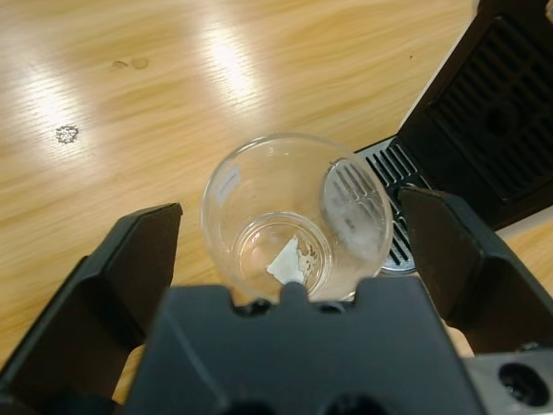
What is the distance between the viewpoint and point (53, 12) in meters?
0.258

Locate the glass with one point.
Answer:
(261, 227)

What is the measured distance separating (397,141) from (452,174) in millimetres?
43

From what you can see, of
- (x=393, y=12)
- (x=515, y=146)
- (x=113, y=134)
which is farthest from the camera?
(x=393, y=12)

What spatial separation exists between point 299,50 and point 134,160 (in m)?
0.174

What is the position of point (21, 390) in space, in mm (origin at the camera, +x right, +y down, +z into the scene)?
(-48, 34, 51)

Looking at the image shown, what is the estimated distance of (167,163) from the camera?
0.204m

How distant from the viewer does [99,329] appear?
75 millimetres

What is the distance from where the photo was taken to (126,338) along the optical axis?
0.277 feet

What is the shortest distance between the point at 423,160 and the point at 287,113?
10.9cm

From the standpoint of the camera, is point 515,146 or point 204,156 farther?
point 204,156

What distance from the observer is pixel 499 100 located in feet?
0.427

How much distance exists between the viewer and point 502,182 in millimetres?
144

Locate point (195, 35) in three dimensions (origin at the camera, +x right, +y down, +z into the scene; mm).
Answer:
(-71, -150, 260)

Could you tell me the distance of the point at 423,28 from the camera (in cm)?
29.7

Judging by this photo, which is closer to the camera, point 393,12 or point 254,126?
point 254,126

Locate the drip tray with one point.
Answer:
(394, 207)

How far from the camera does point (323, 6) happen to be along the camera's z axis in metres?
0.296

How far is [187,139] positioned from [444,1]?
0.330 m
